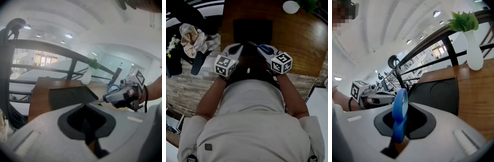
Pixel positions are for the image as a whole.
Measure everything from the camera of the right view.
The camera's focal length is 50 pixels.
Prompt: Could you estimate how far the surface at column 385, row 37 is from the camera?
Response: roughly 2614 millimetres

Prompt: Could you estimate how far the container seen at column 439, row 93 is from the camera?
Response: roughly 176 millimetres

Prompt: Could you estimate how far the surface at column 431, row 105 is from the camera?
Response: roughly 162 millimetres

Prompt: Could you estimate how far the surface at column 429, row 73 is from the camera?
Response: roughly 467 millimetres

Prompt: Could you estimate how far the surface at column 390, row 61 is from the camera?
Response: roughly 496 millimetres

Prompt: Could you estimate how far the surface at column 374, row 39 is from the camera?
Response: roughly 1996 millimetres

